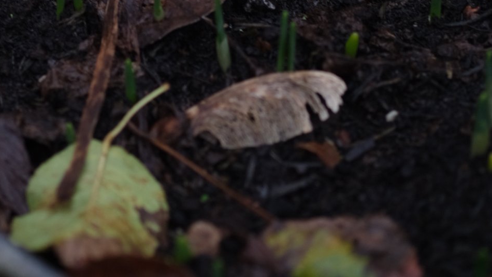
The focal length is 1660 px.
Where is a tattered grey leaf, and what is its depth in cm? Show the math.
Position in the image: (266, 109)
Opposite edges: (190, 127), (345, 88)
Apparent span = √((345 - 190)² + (127 - 88)²) = 160 px
Real span ≈ 5.1 cm
Depth = focal length × real span / apparent span = 1660 × 5.1 / 160 = 52.9 cm
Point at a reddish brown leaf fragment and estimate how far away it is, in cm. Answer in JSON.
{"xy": [92, 96], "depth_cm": 53.6}
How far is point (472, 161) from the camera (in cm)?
50.9
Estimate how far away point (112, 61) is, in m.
0.549
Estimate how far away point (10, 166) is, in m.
0.520
